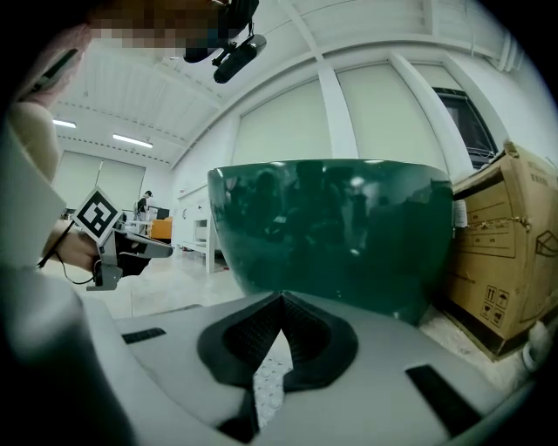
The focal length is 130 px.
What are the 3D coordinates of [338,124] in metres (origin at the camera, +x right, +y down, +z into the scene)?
(0.572, -1.001, 1.057)

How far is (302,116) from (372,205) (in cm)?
175.0

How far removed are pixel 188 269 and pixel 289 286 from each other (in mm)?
954

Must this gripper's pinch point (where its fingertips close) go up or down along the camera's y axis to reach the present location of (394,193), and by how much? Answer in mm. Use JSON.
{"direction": "up", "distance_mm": 129}

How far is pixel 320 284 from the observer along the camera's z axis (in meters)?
0.330

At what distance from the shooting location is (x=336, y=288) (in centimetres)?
31.3

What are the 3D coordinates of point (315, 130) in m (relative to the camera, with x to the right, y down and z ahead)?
(0.392, -1.091, 1.300)

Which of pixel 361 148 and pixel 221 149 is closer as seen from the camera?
pixel 361 148

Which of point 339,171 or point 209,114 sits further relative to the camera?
point 209,114

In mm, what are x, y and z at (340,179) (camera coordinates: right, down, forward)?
(152, -115, 312)

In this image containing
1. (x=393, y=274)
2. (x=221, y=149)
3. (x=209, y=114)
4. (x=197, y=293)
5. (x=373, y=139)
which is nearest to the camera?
(x=393, y=274)

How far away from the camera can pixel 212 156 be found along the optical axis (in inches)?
88.86

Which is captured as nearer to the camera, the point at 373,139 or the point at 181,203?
the point at 373,139

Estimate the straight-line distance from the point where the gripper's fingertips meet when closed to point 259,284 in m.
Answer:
0.351

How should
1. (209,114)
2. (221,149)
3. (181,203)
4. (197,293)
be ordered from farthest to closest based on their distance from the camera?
(209,114), (221,149), (181,203), (197,293)

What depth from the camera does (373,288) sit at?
279mm

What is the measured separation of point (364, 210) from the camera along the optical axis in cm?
29.1

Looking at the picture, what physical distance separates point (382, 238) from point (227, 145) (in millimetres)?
2537

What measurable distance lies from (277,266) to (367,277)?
0.248 meters

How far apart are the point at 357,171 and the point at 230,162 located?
7.609 feet

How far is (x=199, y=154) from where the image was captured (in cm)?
267.7

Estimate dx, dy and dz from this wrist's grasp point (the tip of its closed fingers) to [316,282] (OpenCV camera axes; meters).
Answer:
(0.104, 0.105, 0.227)

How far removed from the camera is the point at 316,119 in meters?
1.293

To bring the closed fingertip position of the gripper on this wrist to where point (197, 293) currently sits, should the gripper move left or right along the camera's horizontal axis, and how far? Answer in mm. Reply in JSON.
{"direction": "left", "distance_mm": 403}

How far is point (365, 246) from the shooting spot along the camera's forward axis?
28.8cm

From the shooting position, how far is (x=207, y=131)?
2648 millimetres

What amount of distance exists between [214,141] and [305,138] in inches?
81.21
